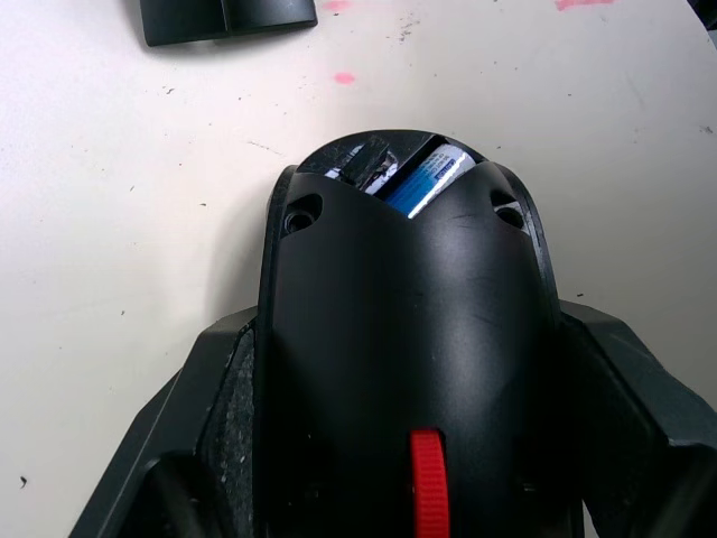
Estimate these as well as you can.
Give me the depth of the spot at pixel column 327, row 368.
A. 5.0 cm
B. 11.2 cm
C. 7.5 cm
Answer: C
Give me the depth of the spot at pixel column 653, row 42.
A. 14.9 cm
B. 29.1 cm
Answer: A
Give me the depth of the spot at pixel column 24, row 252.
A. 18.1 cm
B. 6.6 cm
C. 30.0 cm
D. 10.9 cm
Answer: D
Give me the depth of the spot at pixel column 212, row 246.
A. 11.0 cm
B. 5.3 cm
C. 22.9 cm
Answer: A
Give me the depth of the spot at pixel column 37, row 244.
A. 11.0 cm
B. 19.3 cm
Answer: A
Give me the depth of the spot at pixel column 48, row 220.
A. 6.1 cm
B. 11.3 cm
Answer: B
